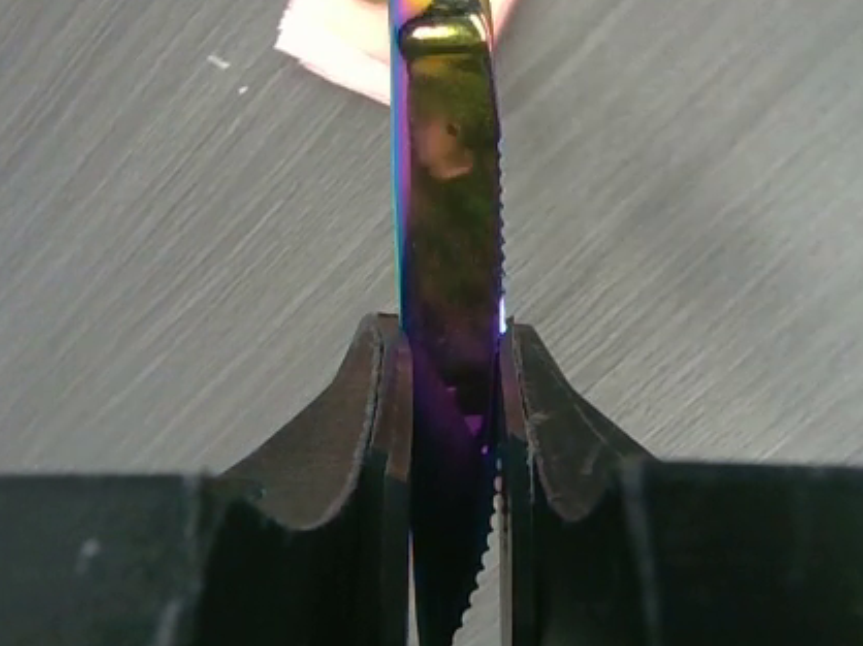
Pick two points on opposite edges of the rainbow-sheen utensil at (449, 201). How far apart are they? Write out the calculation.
Real size ≈ 1.8 cm
Edges: (396, 204), (501, 199)
Apparent size = √((501 − 396)² + (204 − 199)²) = 105 px
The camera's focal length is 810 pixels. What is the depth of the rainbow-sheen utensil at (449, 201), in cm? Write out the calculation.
Distance = focal length × real size / apparent size = 810 × 1.8 / 105 = 13.9 cm
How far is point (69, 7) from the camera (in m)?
0.371
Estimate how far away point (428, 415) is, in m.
0.131
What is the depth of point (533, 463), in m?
0.081
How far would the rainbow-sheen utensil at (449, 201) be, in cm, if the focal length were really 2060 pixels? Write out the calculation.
Distance = focal length × real size / apparent size = 2060 × 1.8 / 105 = 35.3 cm
